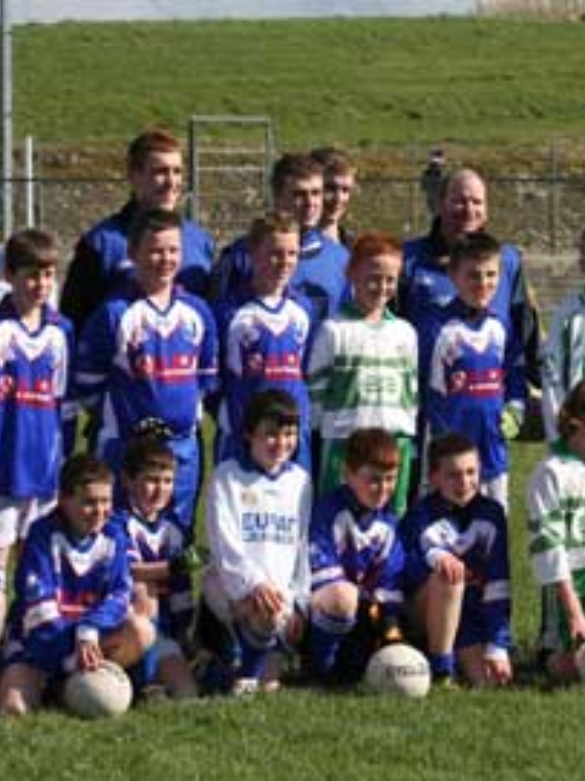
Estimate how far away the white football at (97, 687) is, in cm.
727.3
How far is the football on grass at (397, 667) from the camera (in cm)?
760.9
